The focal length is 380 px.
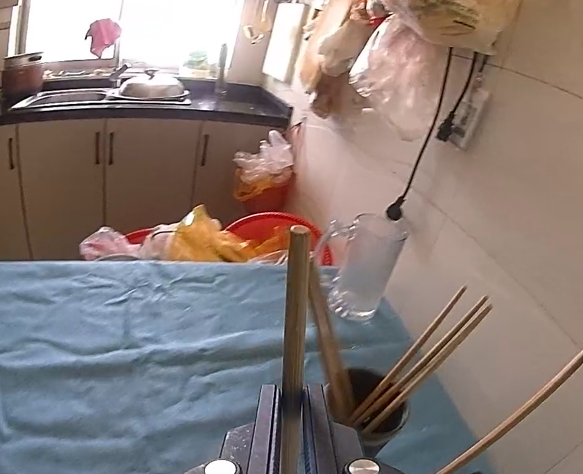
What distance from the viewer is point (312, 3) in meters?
1.257

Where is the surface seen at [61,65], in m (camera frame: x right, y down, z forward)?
(-1.161, -0.938, 1.537)

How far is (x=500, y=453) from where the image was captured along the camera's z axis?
0.466 meters

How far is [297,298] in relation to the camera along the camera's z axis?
0.379ft

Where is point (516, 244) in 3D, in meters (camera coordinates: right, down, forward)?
(0.346, 0.000, 0.508)

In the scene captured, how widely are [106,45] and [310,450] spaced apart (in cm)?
179.4

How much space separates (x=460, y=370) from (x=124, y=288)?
575 mm

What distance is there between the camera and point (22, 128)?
1.117 meters

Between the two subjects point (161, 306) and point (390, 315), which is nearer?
point (161, 306)

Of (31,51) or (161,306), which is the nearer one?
(161,306)

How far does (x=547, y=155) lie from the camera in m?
0.453

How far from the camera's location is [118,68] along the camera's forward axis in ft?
4.794

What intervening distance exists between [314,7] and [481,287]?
1185mm

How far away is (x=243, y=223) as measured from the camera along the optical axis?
3.417 feet

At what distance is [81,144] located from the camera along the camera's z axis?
48.98 inches

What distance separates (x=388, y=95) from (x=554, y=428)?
64.4cm

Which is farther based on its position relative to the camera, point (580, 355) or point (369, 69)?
point (369, 69)

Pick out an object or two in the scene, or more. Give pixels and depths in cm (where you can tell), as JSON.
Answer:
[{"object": "blue cloth", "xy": [81, 380], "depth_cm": 35.6}, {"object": "dark round holder", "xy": [381, 410], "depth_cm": 32.7}, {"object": "clear glass mug", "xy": [366, 273]}, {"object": "wooden chopstick", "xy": [297, 312], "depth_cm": 11.6}]
